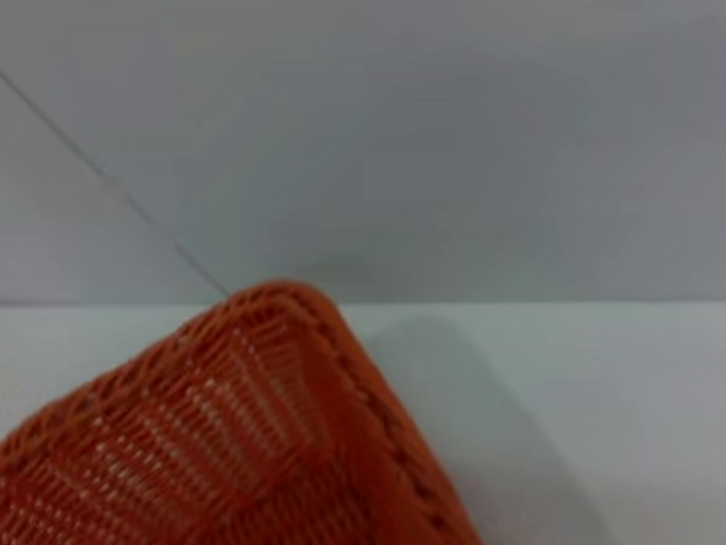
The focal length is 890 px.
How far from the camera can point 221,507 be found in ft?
1.471

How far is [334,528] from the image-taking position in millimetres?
416

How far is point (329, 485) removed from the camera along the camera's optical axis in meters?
0.431

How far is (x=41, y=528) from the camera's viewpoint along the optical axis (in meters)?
0.425

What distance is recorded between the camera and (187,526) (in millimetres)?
448

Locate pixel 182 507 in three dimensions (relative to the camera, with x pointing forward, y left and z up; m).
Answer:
(0.447, 0.090, -0.118)

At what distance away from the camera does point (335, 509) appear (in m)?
0.422

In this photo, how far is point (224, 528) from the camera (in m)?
0.444

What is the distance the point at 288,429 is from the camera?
443mm

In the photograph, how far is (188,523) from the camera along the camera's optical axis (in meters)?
0.448
